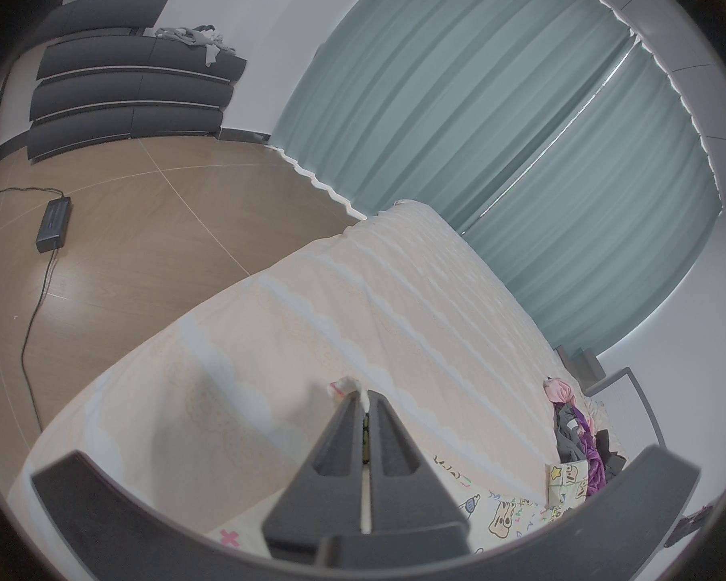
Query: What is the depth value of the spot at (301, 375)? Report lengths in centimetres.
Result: 12.2 centimetres.
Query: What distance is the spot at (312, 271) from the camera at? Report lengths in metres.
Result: 0.203 metres.
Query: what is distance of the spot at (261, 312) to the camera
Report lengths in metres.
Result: 0.140 metres.
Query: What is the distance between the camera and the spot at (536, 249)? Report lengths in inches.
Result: 43.2 inches.
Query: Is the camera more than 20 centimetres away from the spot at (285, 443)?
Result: No.
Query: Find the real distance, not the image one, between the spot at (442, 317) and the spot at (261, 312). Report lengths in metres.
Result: 0.236 metres.
